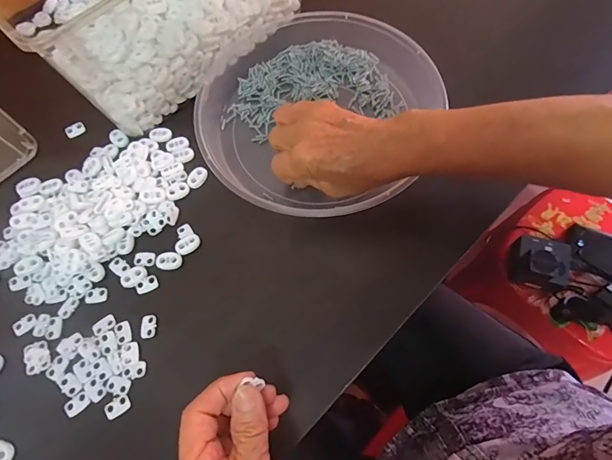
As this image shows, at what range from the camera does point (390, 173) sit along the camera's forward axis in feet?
0.978

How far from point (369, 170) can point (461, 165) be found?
6.7 cm

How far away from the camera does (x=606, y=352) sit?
584 mm

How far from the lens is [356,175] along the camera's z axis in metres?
0.302

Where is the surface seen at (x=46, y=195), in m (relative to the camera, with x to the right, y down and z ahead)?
(-0.250, -0.034, 0.392)

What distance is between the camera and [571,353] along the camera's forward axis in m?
0.629

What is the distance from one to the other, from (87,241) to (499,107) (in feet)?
1.161

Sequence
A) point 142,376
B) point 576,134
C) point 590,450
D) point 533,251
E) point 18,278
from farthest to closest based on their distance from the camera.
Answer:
point 533,251 > point 18,278 > point 142,376 > point 576,134 > point 590,450

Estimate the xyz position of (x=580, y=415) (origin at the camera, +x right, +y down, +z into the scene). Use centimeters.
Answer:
(24.3, 16.3, 33.6)

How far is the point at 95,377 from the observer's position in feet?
1.066

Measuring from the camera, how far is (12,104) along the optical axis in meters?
0.396

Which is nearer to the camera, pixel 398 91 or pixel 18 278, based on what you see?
pixel 18 278

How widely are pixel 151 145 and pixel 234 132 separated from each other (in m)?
0.085

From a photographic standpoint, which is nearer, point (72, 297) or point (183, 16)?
point (72, 297)

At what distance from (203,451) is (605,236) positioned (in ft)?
2.251

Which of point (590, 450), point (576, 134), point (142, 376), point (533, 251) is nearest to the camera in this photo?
point (590, 450)

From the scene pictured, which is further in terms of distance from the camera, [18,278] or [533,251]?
[533,251]

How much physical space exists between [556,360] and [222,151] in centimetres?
44.5

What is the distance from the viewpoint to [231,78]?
17.07 inches

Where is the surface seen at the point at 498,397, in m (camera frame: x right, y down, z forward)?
(0.188, 0.163, 0.375)

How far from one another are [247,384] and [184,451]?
0.169 ft

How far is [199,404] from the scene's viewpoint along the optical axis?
253mm

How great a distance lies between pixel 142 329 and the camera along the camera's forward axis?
33.6 cm
